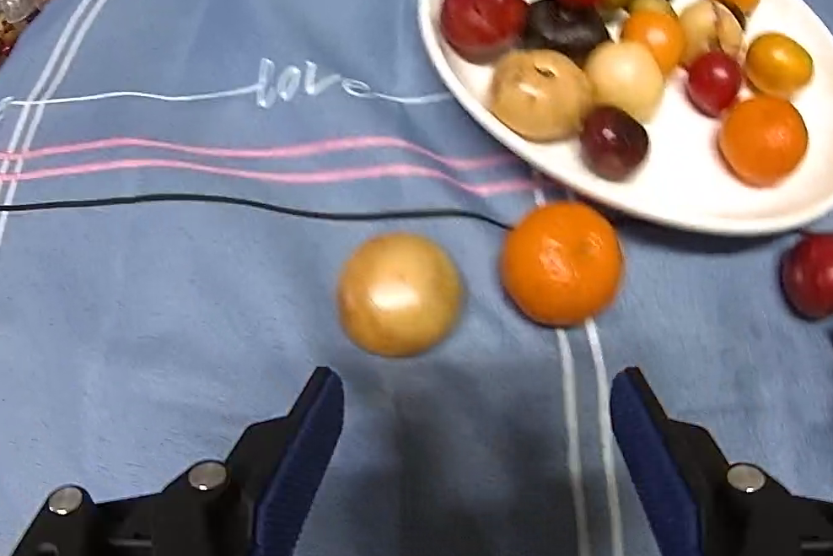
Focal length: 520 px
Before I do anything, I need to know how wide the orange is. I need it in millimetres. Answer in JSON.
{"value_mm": 46}
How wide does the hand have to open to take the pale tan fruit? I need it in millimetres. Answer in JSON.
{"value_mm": 46}
